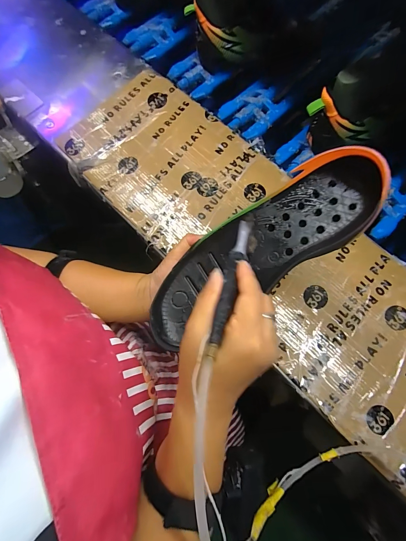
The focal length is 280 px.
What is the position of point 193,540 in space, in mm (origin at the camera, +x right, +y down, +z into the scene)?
(-7, 217, 229)

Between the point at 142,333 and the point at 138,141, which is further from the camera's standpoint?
the point at 138,141

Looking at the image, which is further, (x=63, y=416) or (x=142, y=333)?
(x=142, y=333)

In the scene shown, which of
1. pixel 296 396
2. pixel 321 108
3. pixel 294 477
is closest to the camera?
pixel 294 477

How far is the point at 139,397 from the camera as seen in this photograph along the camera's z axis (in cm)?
27.2

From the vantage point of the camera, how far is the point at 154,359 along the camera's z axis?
1.248ft

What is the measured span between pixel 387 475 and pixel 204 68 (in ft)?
2.39

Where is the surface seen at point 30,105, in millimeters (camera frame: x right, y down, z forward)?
(-316, -303, 522)

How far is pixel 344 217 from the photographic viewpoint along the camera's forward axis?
0.28 meters

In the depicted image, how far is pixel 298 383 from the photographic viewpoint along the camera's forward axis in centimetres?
37.2

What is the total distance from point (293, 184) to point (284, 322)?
0.620 feet

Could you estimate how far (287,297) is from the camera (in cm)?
40.2

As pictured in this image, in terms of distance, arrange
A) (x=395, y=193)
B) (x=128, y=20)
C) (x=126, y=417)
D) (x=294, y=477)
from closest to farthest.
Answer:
(x=126, y=417) < (x=294, y=477) < (x=395, y=193) < (x=128, y=20)

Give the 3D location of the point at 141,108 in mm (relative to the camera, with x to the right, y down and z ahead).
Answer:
(-108, -289, 506)

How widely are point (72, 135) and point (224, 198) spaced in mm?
291

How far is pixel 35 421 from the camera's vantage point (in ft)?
0.60

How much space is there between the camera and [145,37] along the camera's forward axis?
1.971ft

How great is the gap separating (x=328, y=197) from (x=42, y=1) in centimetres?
73.5

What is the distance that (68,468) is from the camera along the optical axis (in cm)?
18.4

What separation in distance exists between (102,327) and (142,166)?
1.001 ft

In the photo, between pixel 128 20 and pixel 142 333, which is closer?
pixel 142 333

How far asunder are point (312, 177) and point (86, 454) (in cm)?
30.8

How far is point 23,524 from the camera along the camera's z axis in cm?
15.5
